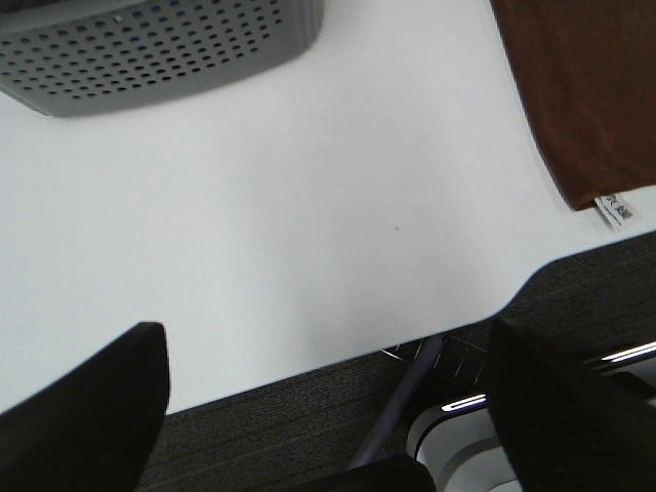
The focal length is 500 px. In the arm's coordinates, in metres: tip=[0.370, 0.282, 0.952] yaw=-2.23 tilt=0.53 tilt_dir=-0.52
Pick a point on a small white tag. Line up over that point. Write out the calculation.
Small white tag: pixel (618, 212)
Going straight down, the gripper lands at: (344, 325)
Offset right in the image ≈ 0.185 m
Offset up in the image ≈ 0.079 m
Image right, in the arm's axes = (cos(yaw), sin(yaw)) = (cos(-2.23), sin(-2.23)) = (-0.612, -0.790)
Image up, in the arm's axes = (-sin(yaw), cos(yaw)) = (0.790, -0.612)
Move = offset right · image right + offset up · image up = 0.185 · (-0.612, -0.790) + 0.079 · (0.790, -0.612) = (-0.051, -0.194) m
Goal = tip + move = (0.370, 0.282) + (-0.051, -0.194) = (0.319, 0.088) m
Distance to move = √((-0.051)² + (-0.194)²) = 0.201 m
Lined up already (within 0.02 m)? 0.201 ≥ 0.02, so no
